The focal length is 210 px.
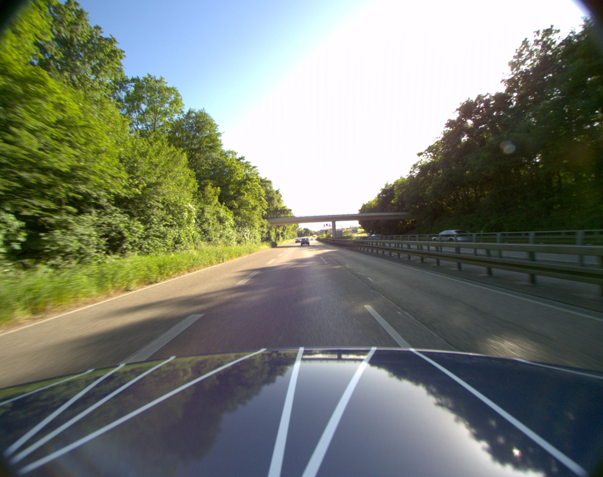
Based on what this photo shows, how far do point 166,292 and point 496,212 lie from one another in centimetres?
3413

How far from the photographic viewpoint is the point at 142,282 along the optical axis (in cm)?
760

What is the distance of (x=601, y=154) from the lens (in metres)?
17.4

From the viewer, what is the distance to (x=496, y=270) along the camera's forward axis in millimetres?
6234

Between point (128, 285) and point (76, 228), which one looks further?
point (76, 228)

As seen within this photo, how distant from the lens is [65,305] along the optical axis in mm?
5156

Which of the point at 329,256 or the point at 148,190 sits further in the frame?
the point at 329,256

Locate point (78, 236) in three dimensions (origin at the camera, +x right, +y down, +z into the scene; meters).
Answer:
(-8.39, -0.07, 8.08)

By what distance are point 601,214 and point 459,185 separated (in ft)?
44.6

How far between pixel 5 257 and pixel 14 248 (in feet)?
6.64

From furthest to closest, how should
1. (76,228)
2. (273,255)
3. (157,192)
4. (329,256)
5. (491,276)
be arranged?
(273,255) > (329,256) > (157,192) > (76,228) > (491,276)

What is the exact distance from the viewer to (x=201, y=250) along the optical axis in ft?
49.9

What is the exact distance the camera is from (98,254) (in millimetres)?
9993

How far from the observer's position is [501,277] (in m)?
7.16

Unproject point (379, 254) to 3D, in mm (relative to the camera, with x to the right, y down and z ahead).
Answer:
(6229, 1321, 17001)

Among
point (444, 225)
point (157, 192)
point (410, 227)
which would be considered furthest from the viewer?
point (410, 227)

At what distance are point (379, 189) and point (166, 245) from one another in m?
61.0

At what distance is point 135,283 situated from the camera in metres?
7.16

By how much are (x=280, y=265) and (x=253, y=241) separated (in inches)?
740

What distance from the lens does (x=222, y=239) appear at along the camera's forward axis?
21351 mm

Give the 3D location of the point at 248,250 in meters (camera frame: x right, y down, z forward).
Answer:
(-5.45, 1.23, 21.86)

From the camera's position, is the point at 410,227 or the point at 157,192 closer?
the point at 157,192

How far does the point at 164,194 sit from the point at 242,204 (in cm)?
1731
